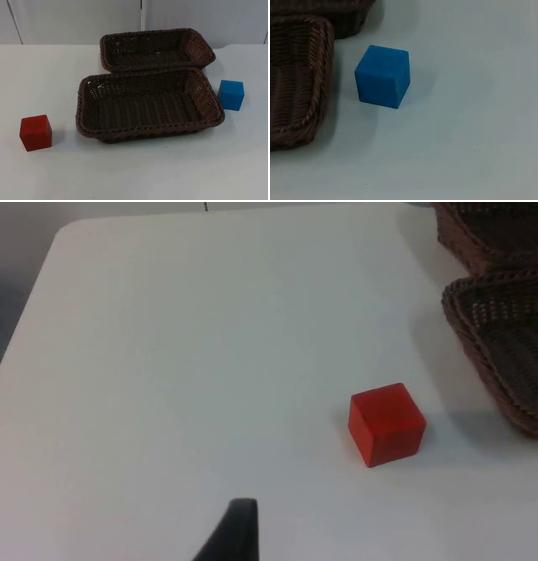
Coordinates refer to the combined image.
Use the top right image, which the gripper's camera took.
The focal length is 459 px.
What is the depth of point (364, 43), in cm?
62.4
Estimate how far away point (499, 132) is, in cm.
50.7
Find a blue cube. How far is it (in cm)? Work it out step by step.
Position in the image: (382, 76)
Endpoints: (377, 105), (387, 48)
Span in pixels = sqrt((387 - 377)^2 + (105 - 48)^2) = 58 px
Physical span: about 6.7 cm
Distance = focal length * physical span / span in pixels = 459 * 6.7 / 58 = 53.0 cm
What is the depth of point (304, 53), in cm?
57.4
